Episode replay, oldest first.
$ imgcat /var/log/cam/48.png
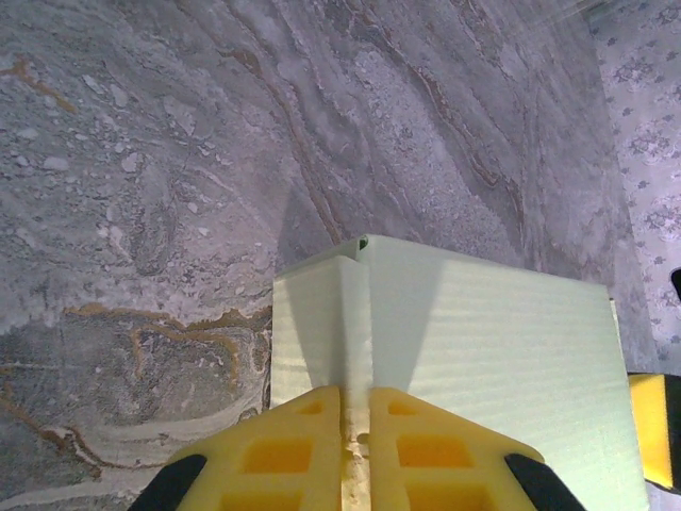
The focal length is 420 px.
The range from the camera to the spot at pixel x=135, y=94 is 4.2 inches.
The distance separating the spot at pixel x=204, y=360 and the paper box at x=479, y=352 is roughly 3.0 inches.
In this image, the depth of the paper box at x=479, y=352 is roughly 4.7 inches.
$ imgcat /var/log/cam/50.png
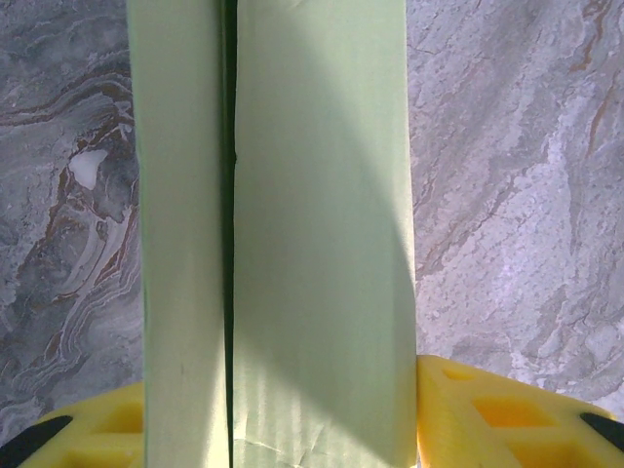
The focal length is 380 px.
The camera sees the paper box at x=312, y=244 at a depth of 3.1 inches.
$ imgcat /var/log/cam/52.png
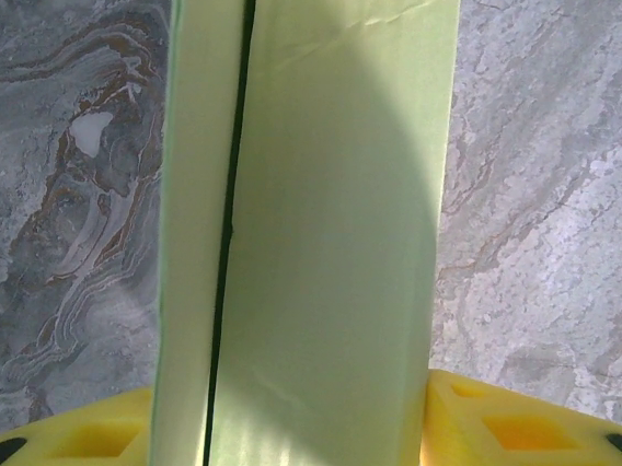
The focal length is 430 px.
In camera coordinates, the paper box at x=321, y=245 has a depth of 2.9 inches.
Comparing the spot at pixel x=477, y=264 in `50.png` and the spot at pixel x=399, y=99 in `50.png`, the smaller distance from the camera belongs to the spot at pixel x=399, y=99 in `50.png`.
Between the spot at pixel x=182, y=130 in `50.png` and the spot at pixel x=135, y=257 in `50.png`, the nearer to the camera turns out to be the spot at pixel x=182, y=130 in `50.png`.
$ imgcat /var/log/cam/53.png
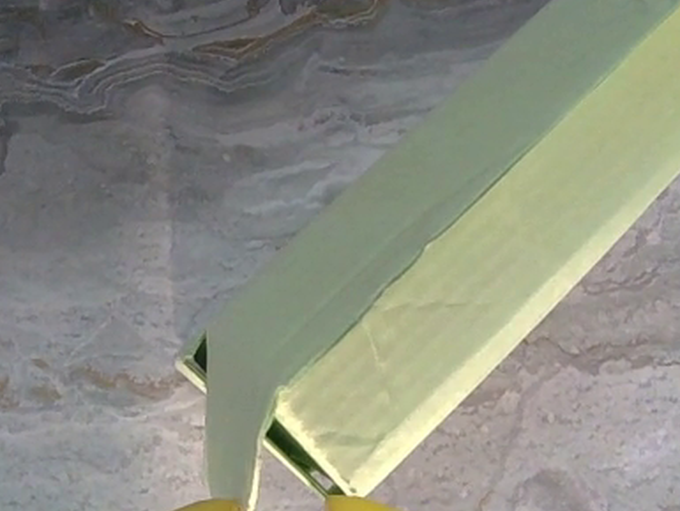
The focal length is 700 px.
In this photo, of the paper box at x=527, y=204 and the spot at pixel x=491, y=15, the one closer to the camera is the paper box at x=527, y=204.
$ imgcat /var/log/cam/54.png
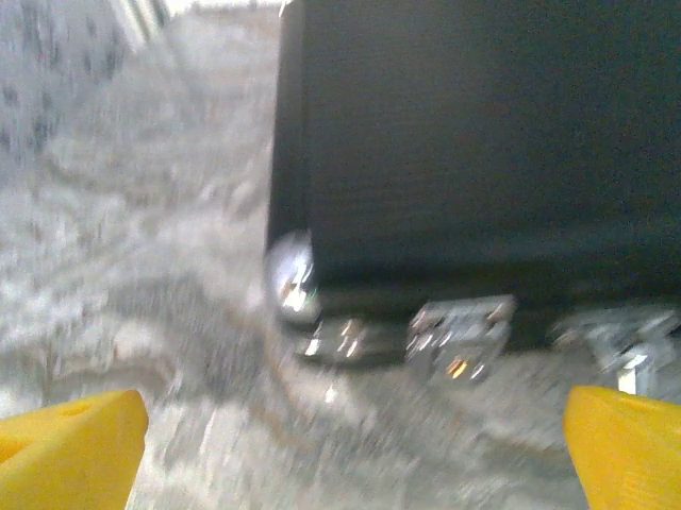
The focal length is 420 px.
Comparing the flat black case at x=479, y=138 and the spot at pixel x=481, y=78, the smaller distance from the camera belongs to the flat black case at x=479, y=138.
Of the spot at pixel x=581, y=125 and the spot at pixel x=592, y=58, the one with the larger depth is the spot at pixel x=592, y=58.
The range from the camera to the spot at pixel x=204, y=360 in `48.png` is 4.2 inches.
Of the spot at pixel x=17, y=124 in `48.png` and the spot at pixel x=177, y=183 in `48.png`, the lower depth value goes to the spot at pixel x=17, y=124 in `48.png`.
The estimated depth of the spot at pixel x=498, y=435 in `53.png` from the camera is 9.1 inches.
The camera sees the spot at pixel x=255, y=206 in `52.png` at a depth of 2.9 inches.
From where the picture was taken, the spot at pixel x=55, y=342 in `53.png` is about 8.2 inches away.
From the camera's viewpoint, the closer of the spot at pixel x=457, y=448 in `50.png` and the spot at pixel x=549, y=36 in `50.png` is the spot at pixel x=457, y=448 in `50.png`.
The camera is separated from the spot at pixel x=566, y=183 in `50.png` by 7.0 inches.
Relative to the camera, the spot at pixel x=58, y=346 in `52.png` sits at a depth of 7.7 inches.
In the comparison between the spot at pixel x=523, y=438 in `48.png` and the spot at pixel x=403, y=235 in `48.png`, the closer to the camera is the spot at pixel x=523, y=438 in `48.png`.
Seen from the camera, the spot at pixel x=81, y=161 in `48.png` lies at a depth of 3.7 inches.
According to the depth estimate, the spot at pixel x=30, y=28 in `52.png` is 7.7 inches from the camera.
